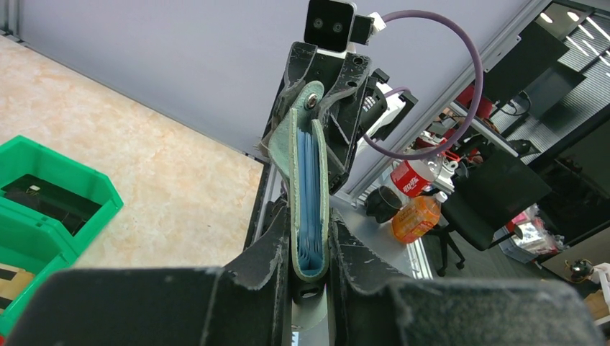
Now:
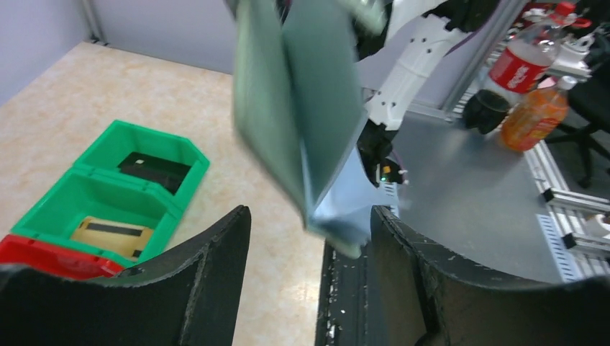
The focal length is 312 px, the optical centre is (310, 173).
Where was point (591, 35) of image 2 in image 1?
[457, 161]
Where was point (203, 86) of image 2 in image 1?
[131, 119]
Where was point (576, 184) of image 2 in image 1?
[436, 272]
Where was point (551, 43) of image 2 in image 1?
[435, 165]
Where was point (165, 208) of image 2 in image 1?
[59, 250]
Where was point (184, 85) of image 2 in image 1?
[109, 113]
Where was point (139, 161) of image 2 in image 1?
[35, 188]
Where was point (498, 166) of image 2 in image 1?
[386, 253]
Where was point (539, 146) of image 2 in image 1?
[417, 242]
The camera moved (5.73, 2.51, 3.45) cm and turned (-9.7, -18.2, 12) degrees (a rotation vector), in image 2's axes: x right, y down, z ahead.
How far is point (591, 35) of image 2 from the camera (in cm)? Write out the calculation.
In image 1: (457, 161)
Lens distortion: small
Corrected for the turn = (457, 161) rotated by (9.7, 18.2, -12) degrees = (599, 46)
Parallax in y = 46 − 35 = 11 px
Pixels from centre = 46 − 173 = -127 px
Depth = (focal length × move down − pixels from centre × move ahead) ÷ parallax = (312 × 2.51 − (-127) × 3.45) ÷ 11 = (783.12 − (-438.15)) ÷ 11 = 1221.27 ÷ 11 = 111.0 cm
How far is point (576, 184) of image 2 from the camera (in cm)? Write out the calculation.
In image 1: (436, 272)
Lens distortion: small
Corrected for the turn = (436, 272) rotated by (9.7, 18.2, -12) degrees = (582, 187)
Parallax in x = 582 − 576 = 6 px, too small to triangulate
Depth by eye ≈ 208.0 cm
